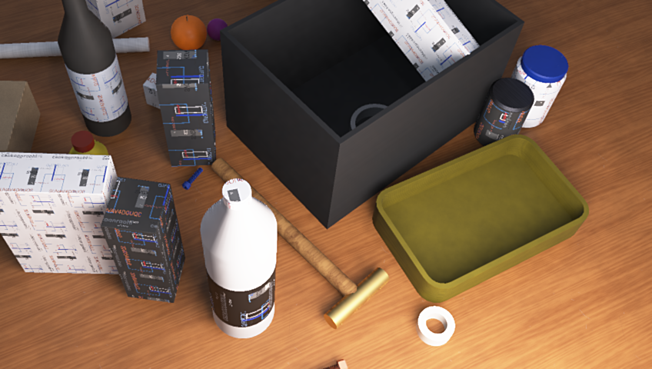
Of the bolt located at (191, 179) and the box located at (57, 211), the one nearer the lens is the box.
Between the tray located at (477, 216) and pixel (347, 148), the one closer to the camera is pixel (347, 148).
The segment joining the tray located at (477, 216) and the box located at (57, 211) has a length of 62.9 centimetres.
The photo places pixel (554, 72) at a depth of 111.3 centimetres.
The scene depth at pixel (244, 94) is 103.6 centimetres.
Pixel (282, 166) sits 107.0 centimetres from the camera.
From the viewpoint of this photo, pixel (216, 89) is 120.9 centimetres away.
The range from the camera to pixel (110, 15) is 121.7 centimetres.
